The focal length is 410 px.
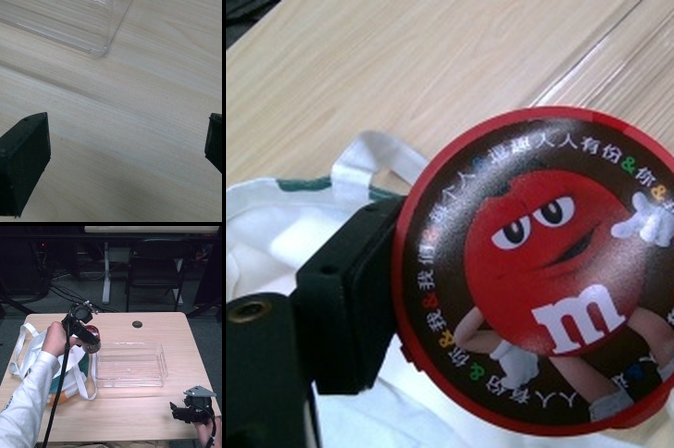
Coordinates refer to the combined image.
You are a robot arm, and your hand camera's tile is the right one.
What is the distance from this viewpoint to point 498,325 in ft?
0.234

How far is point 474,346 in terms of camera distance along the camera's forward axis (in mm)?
72

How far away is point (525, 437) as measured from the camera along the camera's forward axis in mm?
253

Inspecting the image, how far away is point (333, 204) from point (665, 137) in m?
0.244

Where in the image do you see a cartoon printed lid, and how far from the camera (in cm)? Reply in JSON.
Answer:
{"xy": [555, 270], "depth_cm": 7.0}

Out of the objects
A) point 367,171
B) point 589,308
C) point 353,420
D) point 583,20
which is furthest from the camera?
point 583,20

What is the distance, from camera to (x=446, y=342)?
7.3 cm

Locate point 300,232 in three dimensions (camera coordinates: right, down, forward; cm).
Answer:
(-9.7, 0.6, 29.5)

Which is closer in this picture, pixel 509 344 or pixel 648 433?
pixel 509 344

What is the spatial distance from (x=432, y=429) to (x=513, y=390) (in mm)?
249

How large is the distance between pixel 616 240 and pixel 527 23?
1.052 feet

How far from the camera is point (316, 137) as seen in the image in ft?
1.181

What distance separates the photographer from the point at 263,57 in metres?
0.386

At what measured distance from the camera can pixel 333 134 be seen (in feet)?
1.172

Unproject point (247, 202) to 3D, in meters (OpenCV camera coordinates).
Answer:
(-0.123, -0.013, 0.279)

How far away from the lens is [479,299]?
7.2cm

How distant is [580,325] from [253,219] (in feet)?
0.897

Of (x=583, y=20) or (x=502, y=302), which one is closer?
(x=502, y=302)
